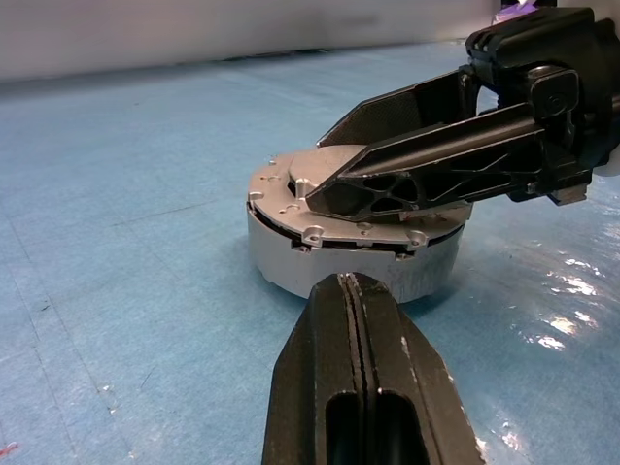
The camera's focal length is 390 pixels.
depth reading for point x=68, y=146	29.5 cm
point x=580, y=410 depth from viewpoint	12.3 cm
true distance point x=191, y=339 to point x=199, y=320	1.0 cm
point x=199, y=320 depth value	15.3 cm
